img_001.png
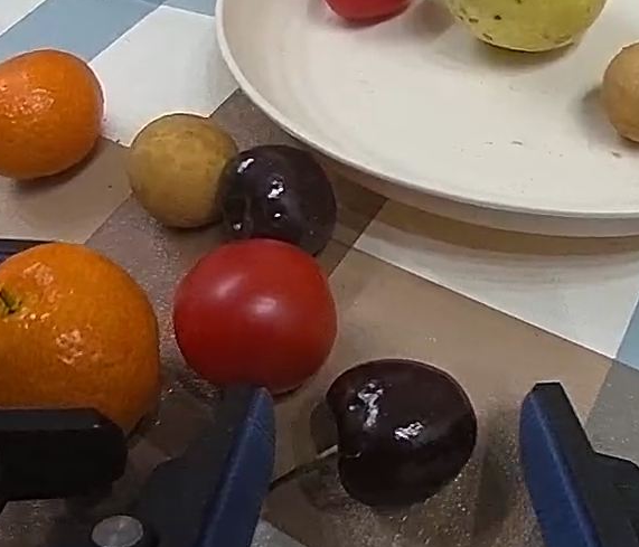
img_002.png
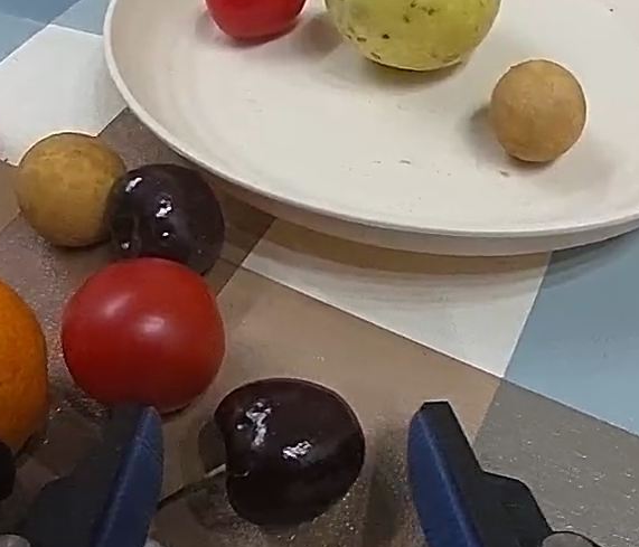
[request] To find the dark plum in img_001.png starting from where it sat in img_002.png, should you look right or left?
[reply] right
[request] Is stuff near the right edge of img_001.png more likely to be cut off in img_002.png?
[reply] no
